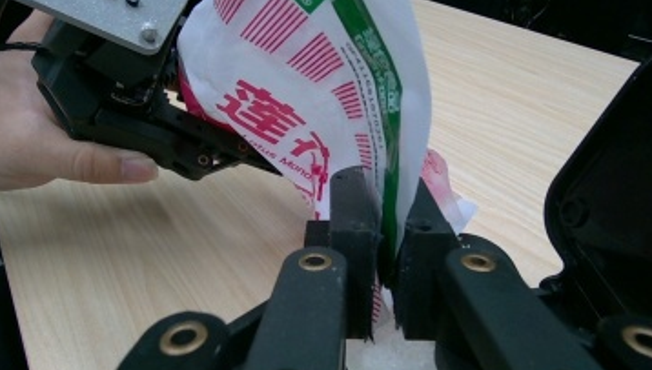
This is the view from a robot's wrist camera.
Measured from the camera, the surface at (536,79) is 41.2 centimeters away.
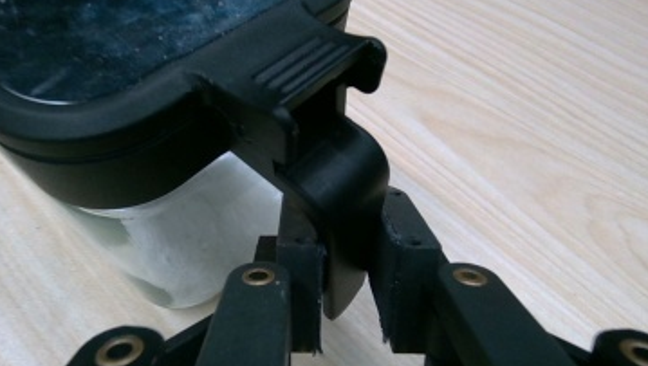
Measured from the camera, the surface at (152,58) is 6.2 centimeters away.
